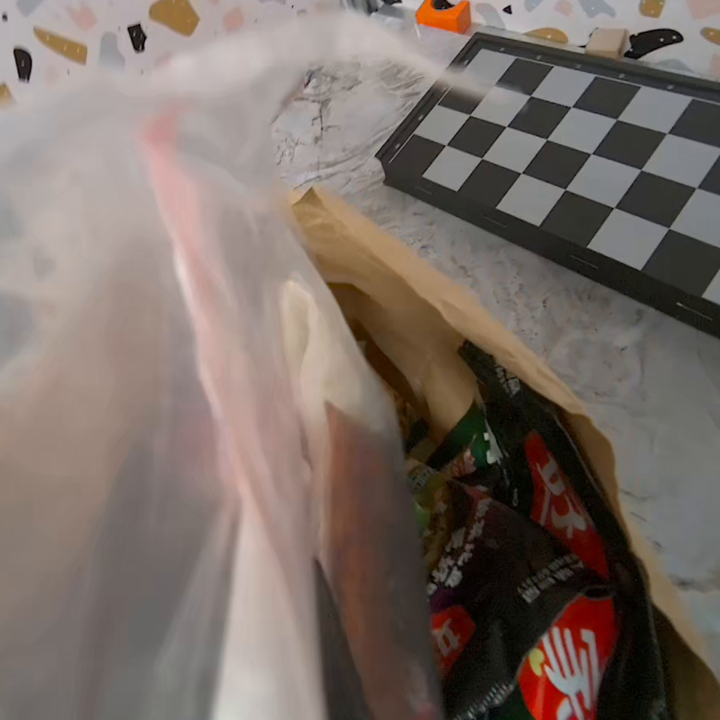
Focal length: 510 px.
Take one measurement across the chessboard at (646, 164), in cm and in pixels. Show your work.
Physical size ≈ 18.5 cm
Edge pixels: (593, 278), (688, 76)
Size in the image = √((688 - 593)² + (278 - 76)²) = 223 px
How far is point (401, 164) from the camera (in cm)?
50.4
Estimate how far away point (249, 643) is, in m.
0.07
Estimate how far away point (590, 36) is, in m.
0.54
